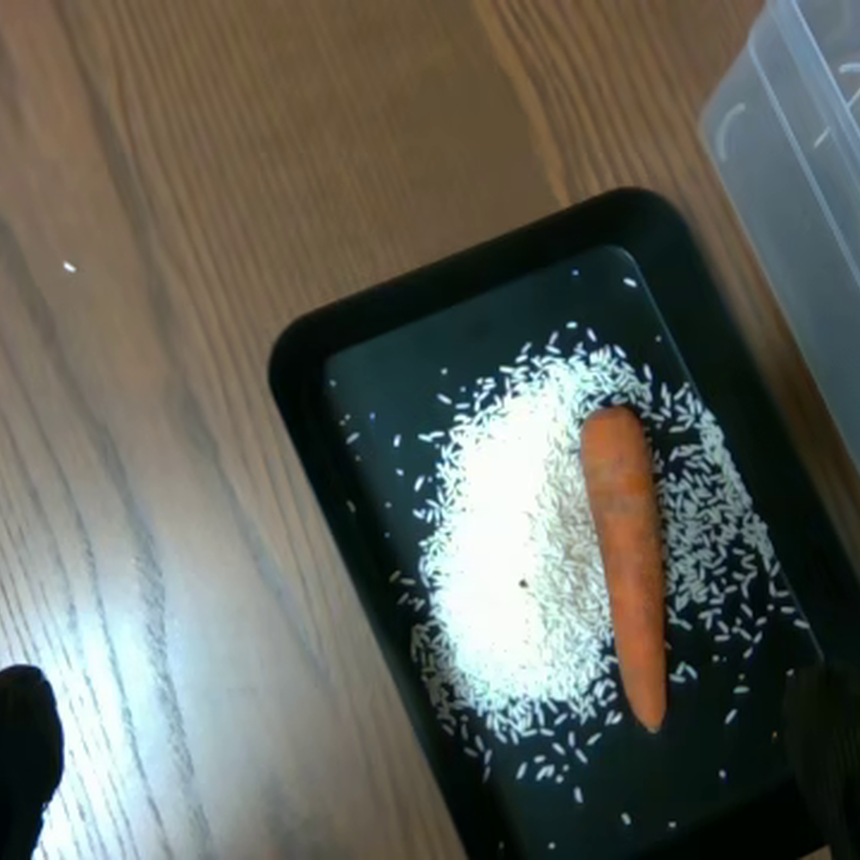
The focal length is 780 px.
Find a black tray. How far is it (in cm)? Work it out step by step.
Location: (421, 335)
Opposite edges: (386, 657), (806, 477)
Apparent span = sqrt((806 - 386)^2 + (657 - 477)^2) = 457 px
Real span: about 20.1 cm
Distance from the camera = focal length * real span / apparent span = 780 * 20.1 / 457 = 34.3 cm
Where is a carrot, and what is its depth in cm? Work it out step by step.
Location: (617, 457)
Opposite edges: (609, 410), (658, 726)
Apparent span = sqrt((658 - 609)^2 + (726 - 410)^2) = 320 px
Real span: about 13.7 cm
Distance from the camera = focal length * real span / apparent span = 780 * 13.7 / 320 = 33.4 cm
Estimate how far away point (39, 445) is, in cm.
34.3
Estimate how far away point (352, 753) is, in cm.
33.1
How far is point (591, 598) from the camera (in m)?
0.341
